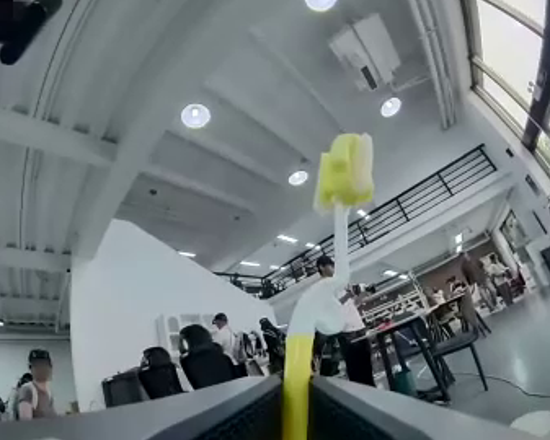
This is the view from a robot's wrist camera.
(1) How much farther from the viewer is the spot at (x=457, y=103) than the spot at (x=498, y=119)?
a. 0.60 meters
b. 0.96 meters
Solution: b.
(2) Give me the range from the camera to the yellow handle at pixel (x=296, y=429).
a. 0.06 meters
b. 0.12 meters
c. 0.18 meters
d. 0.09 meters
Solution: d.
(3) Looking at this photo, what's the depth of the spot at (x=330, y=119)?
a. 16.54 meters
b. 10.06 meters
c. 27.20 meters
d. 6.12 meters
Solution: d.
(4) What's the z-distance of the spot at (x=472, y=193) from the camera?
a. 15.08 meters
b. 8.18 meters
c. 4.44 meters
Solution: c.
